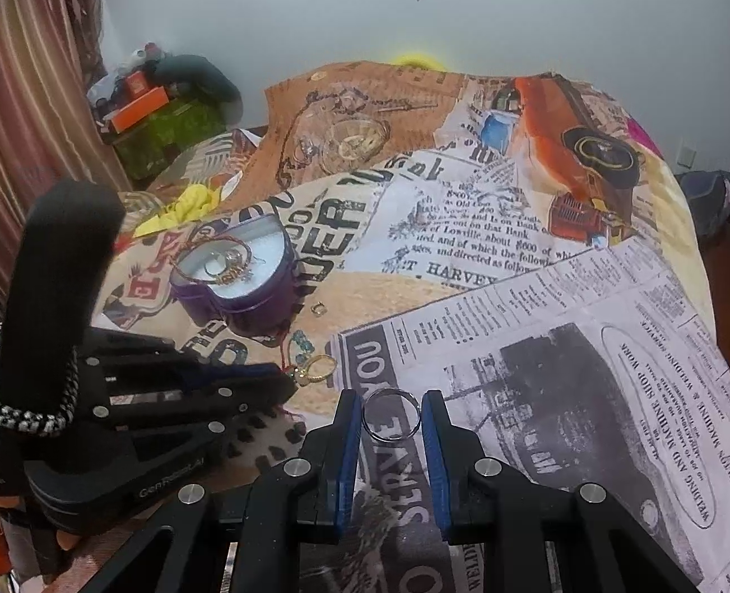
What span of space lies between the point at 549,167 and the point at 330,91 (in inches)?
16.37

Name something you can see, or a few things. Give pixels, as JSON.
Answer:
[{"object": "silver ring", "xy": [391, 414]}]

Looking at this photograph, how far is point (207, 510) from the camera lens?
0.06 m

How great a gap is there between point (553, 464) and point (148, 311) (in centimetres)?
34.6

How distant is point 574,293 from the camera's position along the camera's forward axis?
199 millimetres

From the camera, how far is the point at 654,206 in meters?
0.38

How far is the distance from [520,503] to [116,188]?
205.5 cm

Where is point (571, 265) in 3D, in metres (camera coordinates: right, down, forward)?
(0.150, -0.024, 0.220)

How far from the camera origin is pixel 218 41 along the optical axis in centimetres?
124.2

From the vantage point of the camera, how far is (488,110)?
1.887 ft

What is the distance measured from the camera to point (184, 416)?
0.408 ft

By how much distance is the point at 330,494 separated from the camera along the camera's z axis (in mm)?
70

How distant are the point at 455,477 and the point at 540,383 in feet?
0.37

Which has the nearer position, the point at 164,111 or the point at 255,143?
the point at 255,143

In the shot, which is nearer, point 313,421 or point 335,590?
point 335,590

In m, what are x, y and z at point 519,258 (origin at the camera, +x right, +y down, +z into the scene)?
(0.111, -0.029, 0.233)

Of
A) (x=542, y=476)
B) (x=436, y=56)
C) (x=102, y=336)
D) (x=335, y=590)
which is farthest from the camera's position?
(x=436, y=56)

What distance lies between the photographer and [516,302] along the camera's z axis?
0.20 metres
